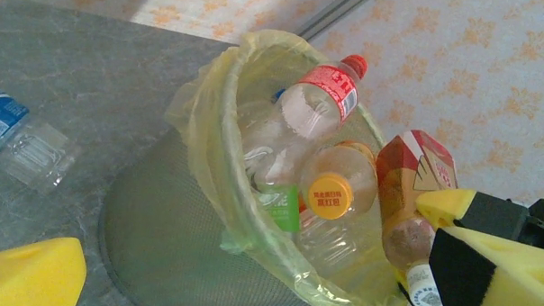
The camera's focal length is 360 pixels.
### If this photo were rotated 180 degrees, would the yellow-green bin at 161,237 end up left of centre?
no

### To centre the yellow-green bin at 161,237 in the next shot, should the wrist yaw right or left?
left

